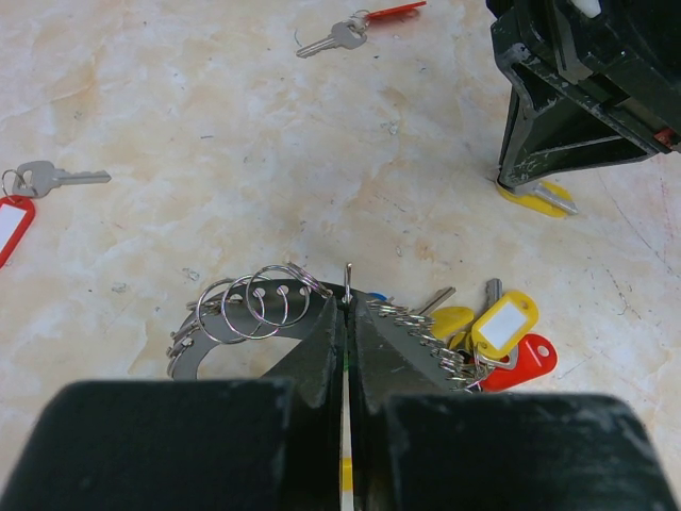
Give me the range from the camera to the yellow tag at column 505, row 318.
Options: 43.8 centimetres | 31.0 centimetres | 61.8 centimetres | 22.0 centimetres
22.0 centimetres
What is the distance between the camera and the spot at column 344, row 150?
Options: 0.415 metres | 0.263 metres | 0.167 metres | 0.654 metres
0.263 metres
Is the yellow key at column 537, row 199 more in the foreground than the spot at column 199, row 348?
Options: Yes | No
No
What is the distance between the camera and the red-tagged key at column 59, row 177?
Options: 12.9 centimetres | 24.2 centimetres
24.2 centimetres
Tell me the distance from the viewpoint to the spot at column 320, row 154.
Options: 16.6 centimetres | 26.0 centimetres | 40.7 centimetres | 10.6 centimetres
26.0 centimetres
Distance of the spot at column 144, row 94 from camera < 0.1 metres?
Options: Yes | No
No
